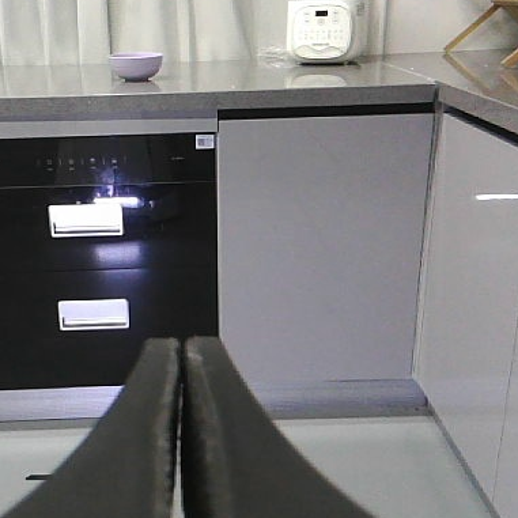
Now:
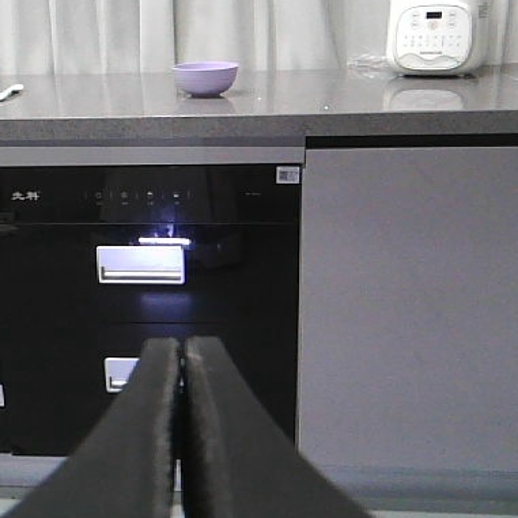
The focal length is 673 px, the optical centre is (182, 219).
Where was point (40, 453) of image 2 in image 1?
[3, 388]
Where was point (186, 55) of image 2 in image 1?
[120, 47]
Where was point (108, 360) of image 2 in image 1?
[60, 303]
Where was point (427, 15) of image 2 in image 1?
[316, 13]
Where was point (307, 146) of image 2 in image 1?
[219, 117]
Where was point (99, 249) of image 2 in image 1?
[51, 208]
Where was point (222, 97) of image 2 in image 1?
[150, 81]
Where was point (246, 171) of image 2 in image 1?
[171, 140]
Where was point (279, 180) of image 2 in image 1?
[198, 146]
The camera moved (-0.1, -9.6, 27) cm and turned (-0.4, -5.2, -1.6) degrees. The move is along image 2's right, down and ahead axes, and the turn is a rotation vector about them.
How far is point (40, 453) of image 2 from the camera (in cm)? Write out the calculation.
Match in image 1: (3, 388)
Lens distortion: small
Without the rotation = (3, 388) rotated by (0.4, 5.2, 1.6) degrees = (63, 376)
Parallax in y = 376 − 453 = -77 px
Pixels from centre = 376 − 219 = 157 px
Depth = (focal length × move down − pixels from centre × move ahead) / parallax = (673 × (-9.6) − 157 × 27) / (-77) = (-6460.8 − 4239) / (-77) = -10699.8 / (-77) = 139.0 cm
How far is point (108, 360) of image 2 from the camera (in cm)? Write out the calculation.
Match in image 1: (60, 303)
Lens distortion: small
Without the rotation = (60, 303) rotated by (0.4, 5.2, 1.6) degrees = (120, 295)
Parallax in y = 295 − 360 = -65 px
Pixels from centre = 295 − 219 = 76 px
Depth = (focal length × move down − pixels from centre × move ahead) / parallax = (673 × (-9.6) − 76 × 27) / (-65) = (-6460.8 − 2052) / (-65) = -8512.8 / (-65) = 131.0 cm
